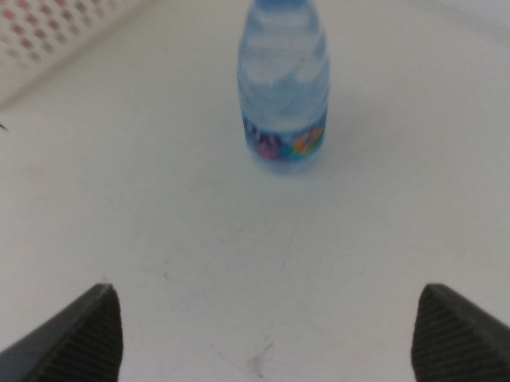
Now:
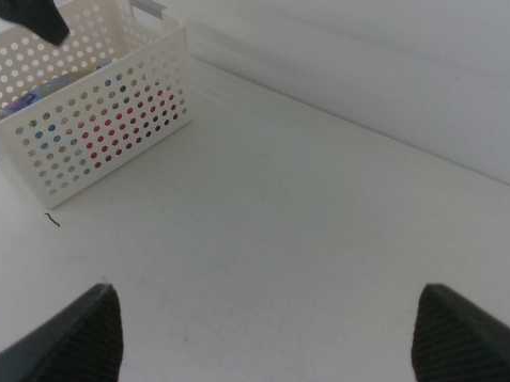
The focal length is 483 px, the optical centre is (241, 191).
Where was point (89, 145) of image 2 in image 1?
[32, 19]
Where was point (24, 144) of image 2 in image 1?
out of view
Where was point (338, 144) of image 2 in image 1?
[359, 17]
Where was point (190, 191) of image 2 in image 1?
[170, 82]
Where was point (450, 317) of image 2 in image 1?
on the gripper
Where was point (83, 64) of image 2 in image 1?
out of view
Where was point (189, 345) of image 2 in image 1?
[171, 277]
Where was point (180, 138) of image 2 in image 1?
[155, 12]
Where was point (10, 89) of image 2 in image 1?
out of view
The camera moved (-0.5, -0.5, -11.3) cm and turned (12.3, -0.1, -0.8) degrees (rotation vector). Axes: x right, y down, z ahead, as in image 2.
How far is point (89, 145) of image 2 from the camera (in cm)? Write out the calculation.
Match in image 1: (32, 19)
Lens distortion: small
Corrected for the turn = (32, 19) rotated by (-12.3, 0.1, 0.8) degrees = (45, 127)
Parallax in x = 45 - 89 = -44 px
Pixels from centre = 45 - 241 = -196 px
Depth = (focal length · move right - pixels from centre · move ahead) / parallax = (483 · (-0.5) - (-196) · (-11.3)) / (-44) = (-241.5 - 2214.8) / (-44) = -2456.3 / (-44) = 55.8 cm
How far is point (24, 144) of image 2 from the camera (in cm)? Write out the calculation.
Match in image 1: out of view, so can't triangulate
Estimated depth ≈ 48.4 cm
